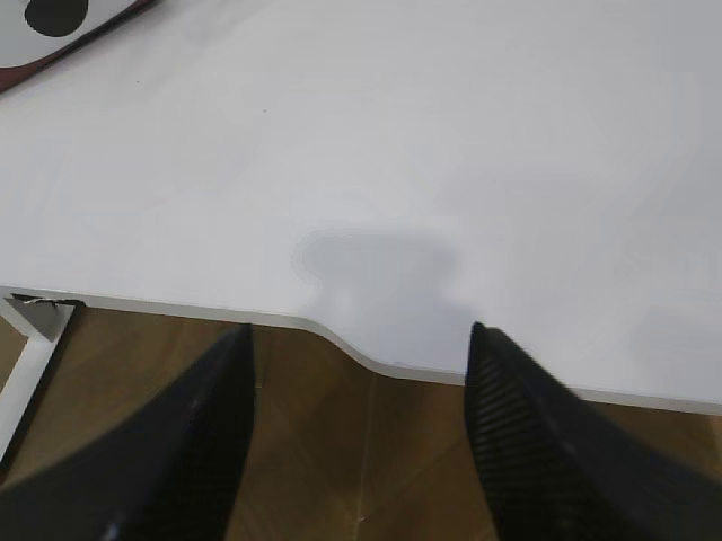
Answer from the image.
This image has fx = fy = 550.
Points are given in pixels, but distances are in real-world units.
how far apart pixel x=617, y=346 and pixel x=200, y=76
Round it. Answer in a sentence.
A straight line from pixel x=617, y=346 to pixel x=200, y=76 would be 0.38 m long.

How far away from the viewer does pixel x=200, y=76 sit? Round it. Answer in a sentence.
The camera is separated from pixel x=200, y=76 by 0.47 m.

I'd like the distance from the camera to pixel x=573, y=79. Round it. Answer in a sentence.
The distance from the camera to pixel x=573, y=79 comes out to 0.46 m.

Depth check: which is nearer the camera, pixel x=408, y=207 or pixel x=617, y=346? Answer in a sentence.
Looking at pixel x=408, y=207 and pixel x=617, y=346, the camera sits closer to pixel x=617, y=346.

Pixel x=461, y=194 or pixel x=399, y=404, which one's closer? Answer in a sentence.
For pixel x=399, y=404 versus pixel x=461, y=194, closer to the camera is pixel x=461, y=194.

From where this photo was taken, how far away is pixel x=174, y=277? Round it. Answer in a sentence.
From the viewpoint of this photo, pixel x=174, y=277 is 0.36 m away.

